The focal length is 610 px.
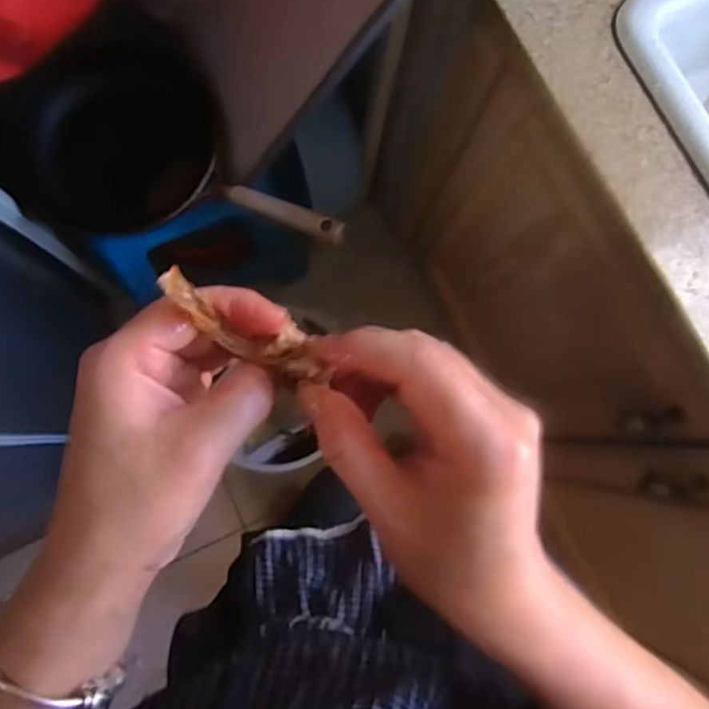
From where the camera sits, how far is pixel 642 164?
1.837 feet

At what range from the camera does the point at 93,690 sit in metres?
0.25

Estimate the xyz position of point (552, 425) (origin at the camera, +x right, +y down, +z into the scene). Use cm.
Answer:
(30.3, 10.2, 98.5)

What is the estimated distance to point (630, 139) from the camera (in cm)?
56.3

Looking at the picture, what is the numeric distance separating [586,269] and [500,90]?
0.729 feet

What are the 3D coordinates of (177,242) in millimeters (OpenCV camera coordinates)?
(-299, -192, 989)

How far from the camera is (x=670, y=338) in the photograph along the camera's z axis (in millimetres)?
591

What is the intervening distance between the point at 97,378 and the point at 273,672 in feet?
0.58

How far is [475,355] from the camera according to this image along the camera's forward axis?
120.3 centimetres

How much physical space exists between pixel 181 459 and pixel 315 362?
0.06 metres

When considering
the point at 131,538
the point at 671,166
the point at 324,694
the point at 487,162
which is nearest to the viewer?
the point at 131,538

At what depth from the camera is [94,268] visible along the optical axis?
3.061ft

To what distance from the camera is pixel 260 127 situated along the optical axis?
777 millimetres

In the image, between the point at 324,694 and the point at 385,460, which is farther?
the point at 324,694

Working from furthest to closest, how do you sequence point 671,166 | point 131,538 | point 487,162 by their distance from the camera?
point 487,162 → point 671,166 → point 131,538

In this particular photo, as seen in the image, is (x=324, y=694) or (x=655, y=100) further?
(x=655, y=100)

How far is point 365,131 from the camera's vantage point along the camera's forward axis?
1080mm

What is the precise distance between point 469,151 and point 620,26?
0.28m

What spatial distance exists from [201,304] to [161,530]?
80mm

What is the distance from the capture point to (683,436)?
0.65 metres

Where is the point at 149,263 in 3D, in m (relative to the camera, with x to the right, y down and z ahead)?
(-0.341, -0.156, 0.979)

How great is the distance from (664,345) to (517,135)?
0.28 meters
